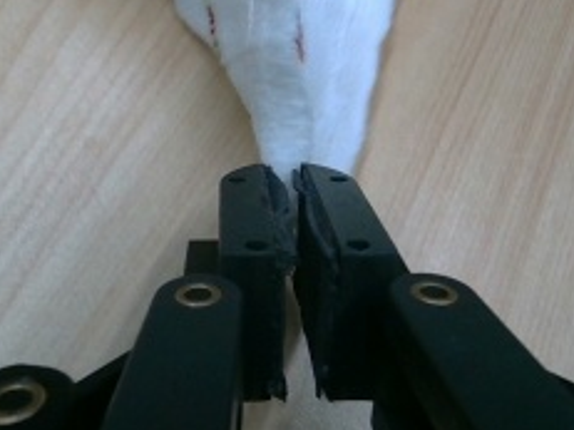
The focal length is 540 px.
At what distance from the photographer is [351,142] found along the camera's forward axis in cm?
12.3

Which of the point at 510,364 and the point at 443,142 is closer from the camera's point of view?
the point at 510,364

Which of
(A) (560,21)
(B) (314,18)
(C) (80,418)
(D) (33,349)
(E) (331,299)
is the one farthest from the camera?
(A) (560,21)

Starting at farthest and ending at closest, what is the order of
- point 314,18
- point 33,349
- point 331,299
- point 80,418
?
point 314,18
point 33,349
point 331,299
point 80,418

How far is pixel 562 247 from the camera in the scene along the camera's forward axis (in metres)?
0.129

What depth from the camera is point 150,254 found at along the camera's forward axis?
0.112m

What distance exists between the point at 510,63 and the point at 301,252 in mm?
90

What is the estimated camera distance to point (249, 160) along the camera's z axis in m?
0.121

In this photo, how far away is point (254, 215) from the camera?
0.089 m

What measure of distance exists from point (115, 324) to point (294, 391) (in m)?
0.038

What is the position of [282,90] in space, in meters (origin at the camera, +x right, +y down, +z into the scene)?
(-0.001, -0.025, 0.111)

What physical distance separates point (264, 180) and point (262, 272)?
0.026 meters

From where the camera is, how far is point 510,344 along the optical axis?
65mm

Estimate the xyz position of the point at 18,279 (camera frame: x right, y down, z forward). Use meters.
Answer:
(-0.055, 0.013, 0.106)

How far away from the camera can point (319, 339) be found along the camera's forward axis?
86 mm

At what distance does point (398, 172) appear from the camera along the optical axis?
13.0 centimetres

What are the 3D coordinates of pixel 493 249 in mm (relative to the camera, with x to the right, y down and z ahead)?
(46, 8, 126)

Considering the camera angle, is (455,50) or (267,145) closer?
(267,145)

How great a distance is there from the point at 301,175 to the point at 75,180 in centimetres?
5.1

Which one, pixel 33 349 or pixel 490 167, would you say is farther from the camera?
pixel 490 167

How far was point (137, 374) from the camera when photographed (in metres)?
0.059

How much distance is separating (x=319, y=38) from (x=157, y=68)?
0.040m
